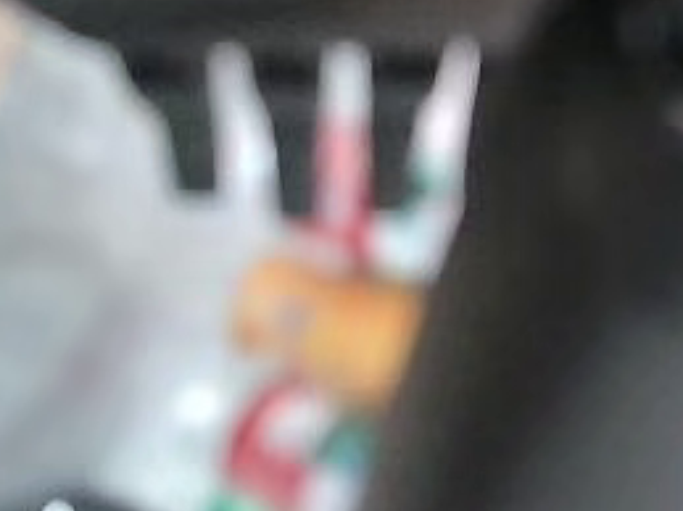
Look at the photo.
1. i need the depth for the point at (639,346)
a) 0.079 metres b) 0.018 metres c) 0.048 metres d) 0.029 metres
c) 0.048 metres
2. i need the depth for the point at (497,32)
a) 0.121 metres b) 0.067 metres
b) 0.067 metres
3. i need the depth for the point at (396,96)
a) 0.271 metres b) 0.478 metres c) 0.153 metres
c) 0.153 metres
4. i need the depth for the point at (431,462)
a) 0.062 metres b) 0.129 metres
a) 0.062 metres
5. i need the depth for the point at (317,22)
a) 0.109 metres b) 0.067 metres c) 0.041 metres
b) 0.067 metres
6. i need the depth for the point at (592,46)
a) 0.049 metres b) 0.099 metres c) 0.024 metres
a) 0.049 metres
